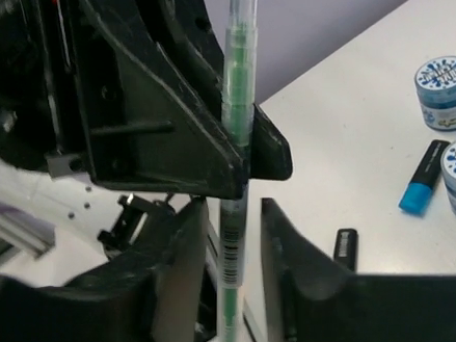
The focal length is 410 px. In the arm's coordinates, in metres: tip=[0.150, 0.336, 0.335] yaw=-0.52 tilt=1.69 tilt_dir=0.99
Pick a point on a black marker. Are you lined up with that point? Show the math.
Black marker: at (345, 246)
Where the gripper would land, going straight down: (231, 207)
Gap right in the image: about -0.027 m (measured in the arm's xy plane; from this camera angle, the point appears right of the landing spot)
Gap up in the image: about 0.177 m (measured in the arm's xy plane; from this camera angle, the point appears below the landing spot)
Image right, in the arm's axes = (cos(yaw), sin(yaw)) = (cos(-0.52), sin(-0.52)) = (0.868, -0.497)
Image up, in the arm's axes = (-sin(yaw), cos(yaw)) = (0.497, 0.868)
Move = gap right * image right + gap up * image up = -0.027 * (0.868, -0.497) + 0.177 * (0.497, 0.868) = (0.065, 0.167) m
Target = tip + move = (0.150, 0.336) + (0.065, 0.167) = (0.215, 0.503) m
Length of the move = sqrt(0.065^2 + 0.167^2) = 0.179 m
Lined up (within 0.02 m)? 0.179 >= 0.02, so no
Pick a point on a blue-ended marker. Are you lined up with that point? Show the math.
Blue-ended marker: at (420, 179)
Where the gripper would land, going straight down: (231, 207)
Gap right in the image: about 0.074 m
Gap up in the image: about 0.236 m
Image right, in the arm's axes = (cos(yaw), sin(yaw)) = (cos(-0.52), sin(-0.52)) = (0.868, -0.497)
Image up, in the arm's axes = (-sin(yaw), cos(yaw)) = (0.497, 0.868)
Move = gap right * image right + gap up * image up = 0.074 * (0.868, -0.497) + 0.236 * (0.497, 0.868) = (0.182, 0.168) m
Target = tip + move = (0.150, 0.336) + (0.182, 0.168) = (0.332, 0.504) m
Length of the move = sqrt(0.182^2 + 0.168^2) = 0.248 m
Lined up (within 0.02 m)? 0.248 >= 0.02, so no
